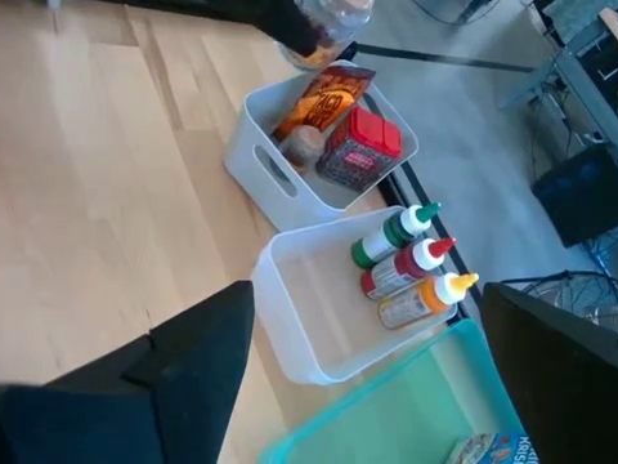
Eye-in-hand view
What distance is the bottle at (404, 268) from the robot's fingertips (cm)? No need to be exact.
Roughly 30cm.
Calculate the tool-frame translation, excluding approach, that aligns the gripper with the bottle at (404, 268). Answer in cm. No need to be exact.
Right 6cm and down 12cm.
